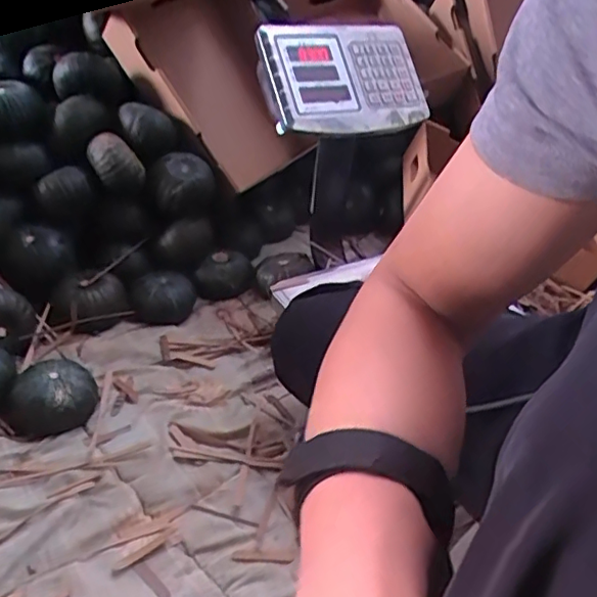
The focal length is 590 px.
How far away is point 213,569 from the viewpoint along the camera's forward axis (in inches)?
22.10

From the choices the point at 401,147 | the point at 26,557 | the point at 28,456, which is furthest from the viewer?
the point at 401,147

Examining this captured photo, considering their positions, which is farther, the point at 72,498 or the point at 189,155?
the point at 189,155

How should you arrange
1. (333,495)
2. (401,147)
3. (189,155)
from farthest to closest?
(401,147) → (189,155) → (333,495)

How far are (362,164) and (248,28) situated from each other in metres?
0.411

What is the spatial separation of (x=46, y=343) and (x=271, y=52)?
1.656ft

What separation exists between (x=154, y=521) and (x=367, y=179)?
0.755 metres

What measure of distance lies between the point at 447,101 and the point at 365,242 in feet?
1.065

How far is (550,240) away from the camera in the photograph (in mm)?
273

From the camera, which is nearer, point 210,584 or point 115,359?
point 210,584

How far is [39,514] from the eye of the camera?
23.20 inches

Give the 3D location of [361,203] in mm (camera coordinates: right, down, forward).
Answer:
(122, -184, 1149)

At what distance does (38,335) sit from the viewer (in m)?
0.794

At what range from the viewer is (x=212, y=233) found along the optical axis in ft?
3.208

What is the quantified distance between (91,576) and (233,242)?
1.923 ft

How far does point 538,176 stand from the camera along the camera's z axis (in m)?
0.260

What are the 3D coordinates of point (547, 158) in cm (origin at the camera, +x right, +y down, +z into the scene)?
(10.7, -6.0, 25.5)

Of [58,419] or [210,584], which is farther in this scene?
[58,419]

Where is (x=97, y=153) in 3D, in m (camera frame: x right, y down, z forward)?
(-0.301, -0.217, 0.888)

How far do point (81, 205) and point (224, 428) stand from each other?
41.9 centimetres

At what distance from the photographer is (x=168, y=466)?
2.128ft

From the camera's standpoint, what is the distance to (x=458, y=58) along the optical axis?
1.187m

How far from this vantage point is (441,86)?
46.11 inches
